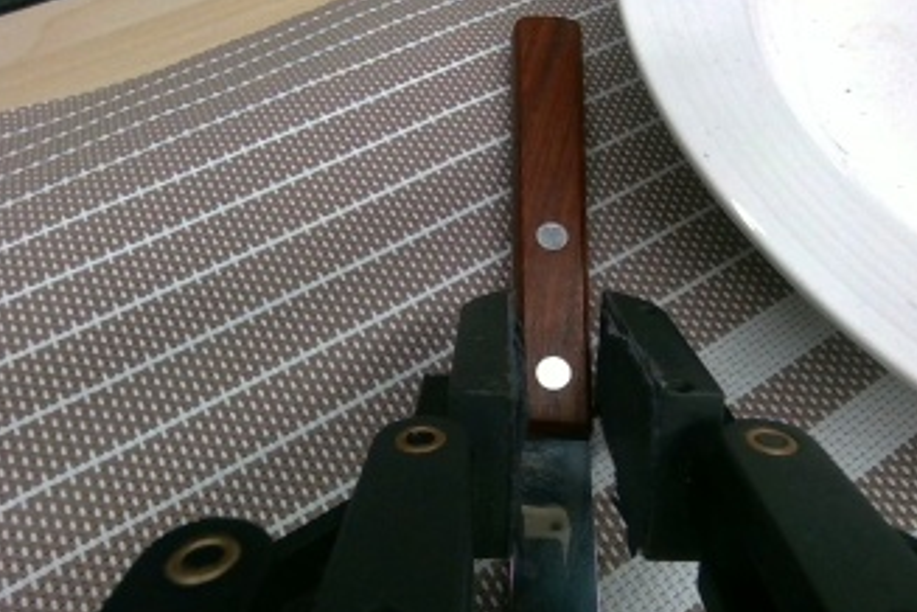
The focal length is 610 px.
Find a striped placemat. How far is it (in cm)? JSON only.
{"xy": [208, 234], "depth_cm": 12.3}
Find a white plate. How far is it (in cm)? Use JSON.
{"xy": [879, 94], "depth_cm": 13.7}
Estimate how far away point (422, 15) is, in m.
0.15
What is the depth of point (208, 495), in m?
0.10
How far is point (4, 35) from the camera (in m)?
0.17
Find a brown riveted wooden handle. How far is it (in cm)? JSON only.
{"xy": [548, 40], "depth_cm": 12.3}
